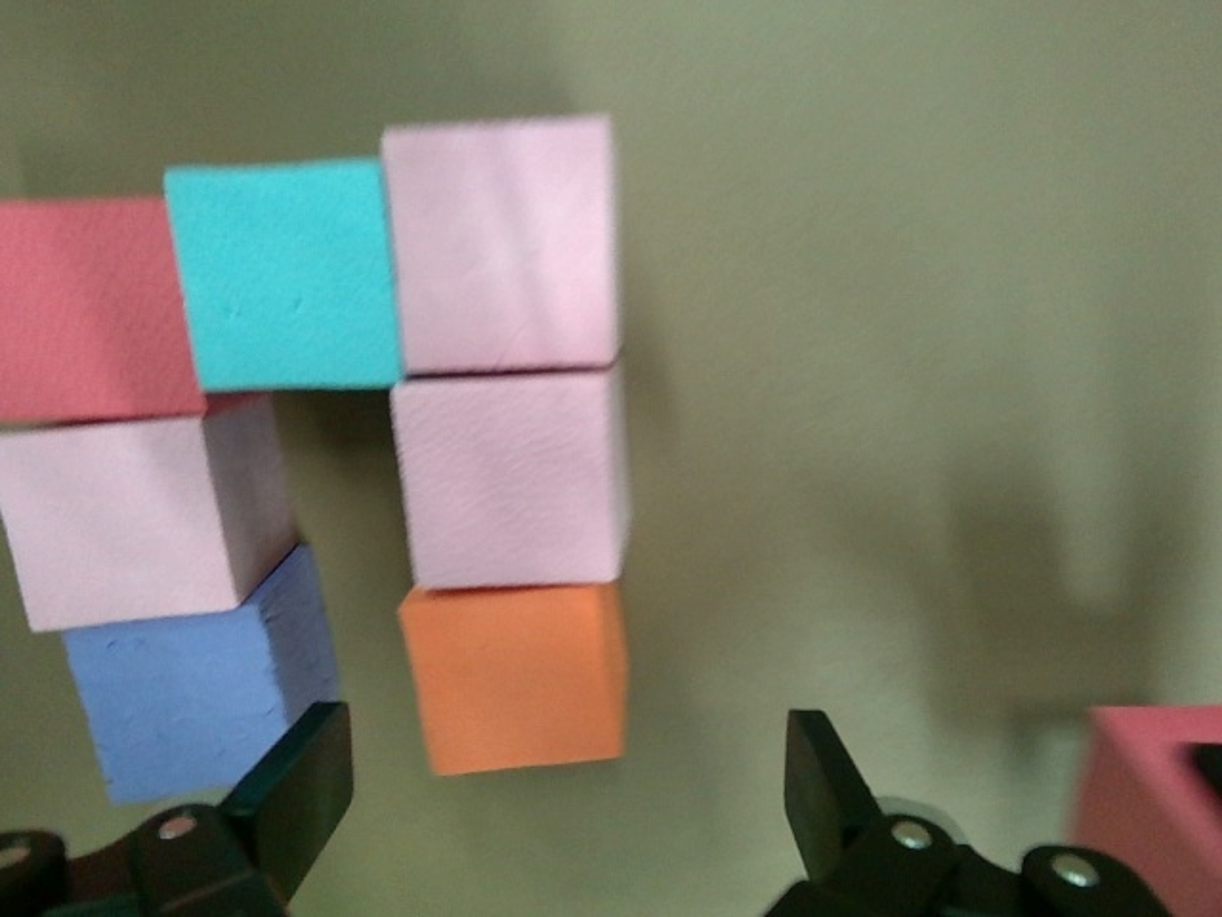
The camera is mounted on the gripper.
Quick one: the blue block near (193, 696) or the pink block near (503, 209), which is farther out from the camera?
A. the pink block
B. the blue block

B.

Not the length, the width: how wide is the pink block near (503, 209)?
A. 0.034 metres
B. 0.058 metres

B.

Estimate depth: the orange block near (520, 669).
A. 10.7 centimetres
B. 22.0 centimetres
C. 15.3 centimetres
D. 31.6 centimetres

B.

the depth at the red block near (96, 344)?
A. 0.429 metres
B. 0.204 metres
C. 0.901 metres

B.

